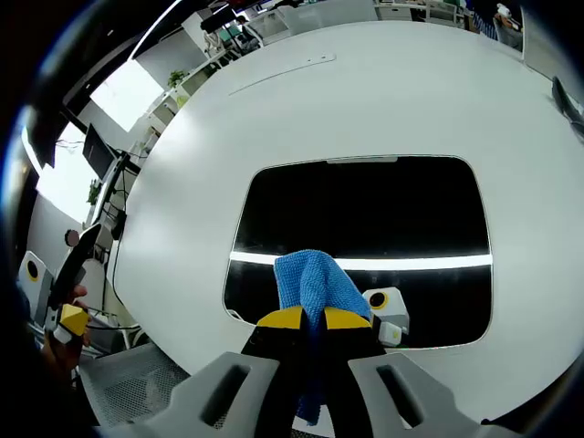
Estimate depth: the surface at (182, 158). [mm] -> Around 320 mm.
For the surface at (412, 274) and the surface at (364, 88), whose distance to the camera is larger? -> The surface at (364, 88).
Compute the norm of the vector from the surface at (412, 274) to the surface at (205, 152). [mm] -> Around 333 mm.
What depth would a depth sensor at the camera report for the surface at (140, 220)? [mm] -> Around 312 mm.
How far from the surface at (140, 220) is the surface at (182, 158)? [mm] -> Around 168 mm.
